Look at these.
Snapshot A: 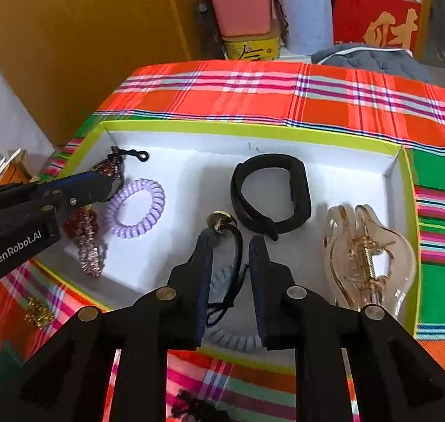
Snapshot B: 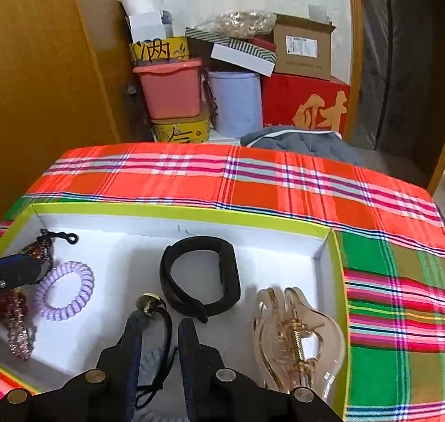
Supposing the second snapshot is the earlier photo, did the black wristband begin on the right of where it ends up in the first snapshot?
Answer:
no
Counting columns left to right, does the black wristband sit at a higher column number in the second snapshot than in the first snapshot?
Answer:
no
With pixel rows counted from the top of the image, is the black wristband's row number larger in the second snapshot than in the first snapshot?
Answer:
yes
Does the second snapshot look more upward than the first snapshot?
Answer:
yes
